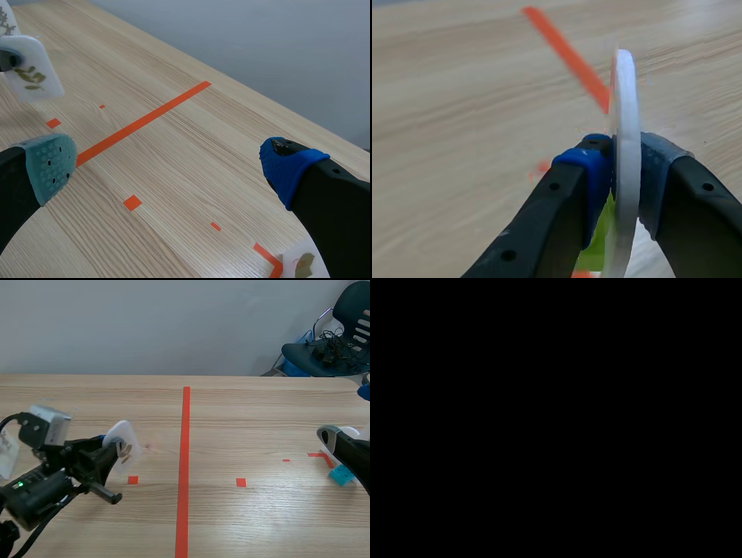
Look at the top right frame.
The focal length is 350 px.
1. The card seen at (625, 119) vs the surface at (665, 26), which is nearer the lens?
card seen at (625, 119)
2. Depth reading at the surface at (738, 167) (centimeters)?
27.1
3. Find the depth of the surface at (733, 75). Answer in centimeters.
35.4
